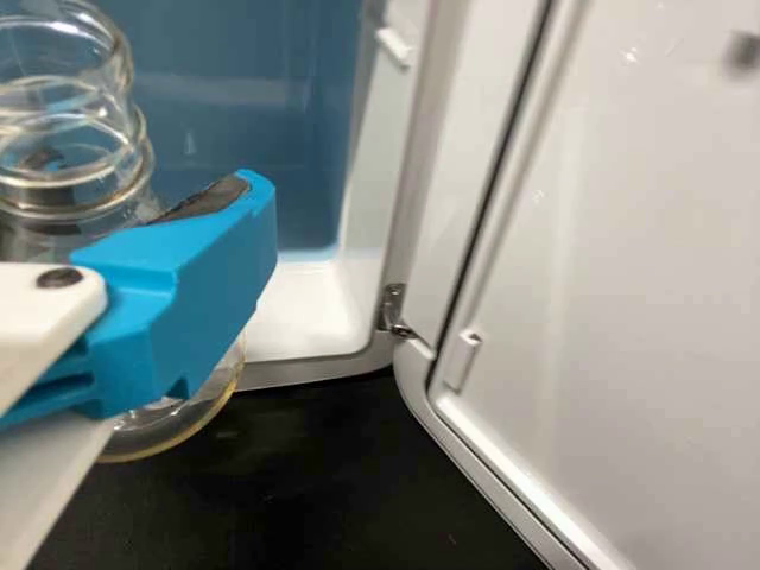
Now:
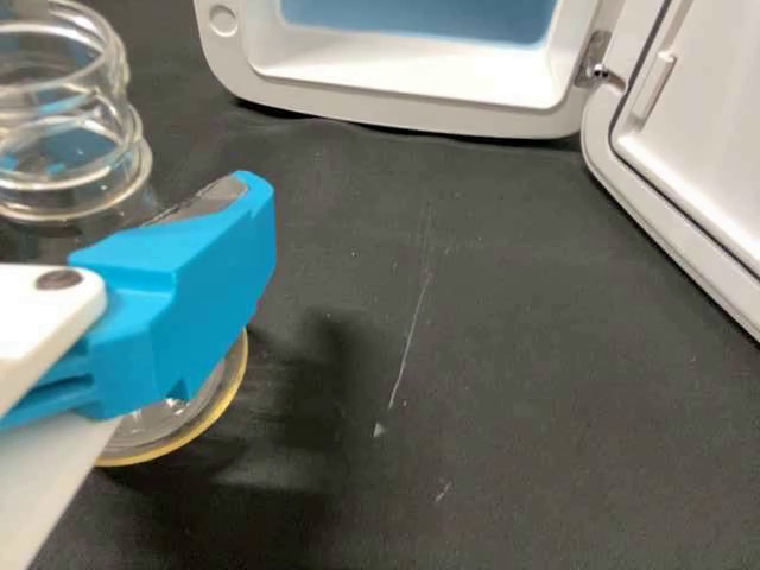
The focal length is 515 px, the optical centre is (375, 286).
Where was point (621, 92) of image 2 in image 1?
[429, 353]
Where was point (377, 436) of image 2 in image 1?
out of view
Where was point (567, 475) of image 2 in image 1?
out of view
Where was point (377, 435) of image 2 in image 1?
out of view
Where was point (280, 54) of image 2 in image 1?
out of view
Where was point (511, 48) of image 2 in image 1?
[302, 257]
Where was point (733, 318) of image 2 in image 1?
out of view
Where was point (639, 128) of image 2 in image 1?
[457, 396]
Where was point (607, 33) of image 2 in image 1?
[401, 285]
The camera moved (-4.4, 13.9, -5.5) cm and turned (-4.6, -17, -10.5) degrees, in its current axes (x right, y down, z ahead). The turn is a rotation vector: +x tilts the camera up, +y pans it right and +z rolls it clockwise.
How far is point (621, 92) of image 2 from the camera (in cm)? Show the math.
Match in image 1: (429, 353)
Lens distortion: small
Without the rotation = (429, 353) rotated by (4.6, 17, 10.5) degrees = (581, 339)
Disparity in y = 339 − 92 = 247 px
Pixels from centre = 339 − 286 = 53 px
Depth = (focal length × move down − pixels from centre × move ahead) ÷ disparity = (515 × 13.9 − 53 × (-5.5)) ÷ 247 = (7158.5 − (-291.5)) ÷ 247 = 7450 ÷ 247 = 30.2 cm
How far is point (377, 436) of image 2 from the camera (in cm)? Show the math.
Match in image 1: out of view, so can't triangulate
Depth ≈ 21.6 cm
